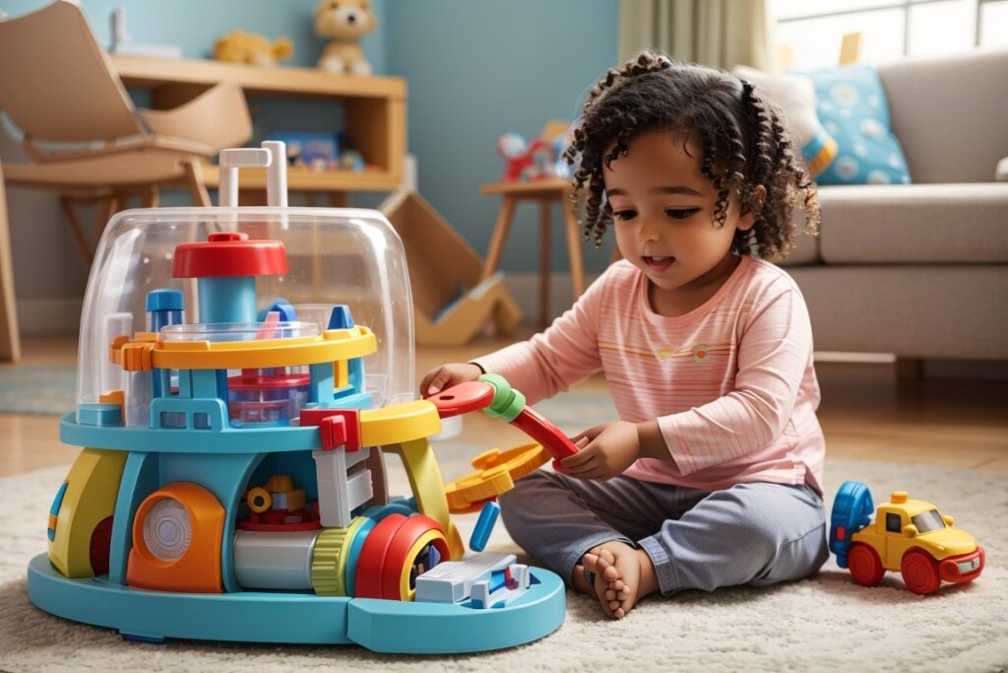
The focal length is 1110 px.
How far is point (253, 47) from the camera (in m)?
4.016
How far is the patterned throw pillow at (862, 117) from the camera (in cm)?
268.4
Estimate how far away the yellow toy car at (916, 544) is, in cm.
101.2
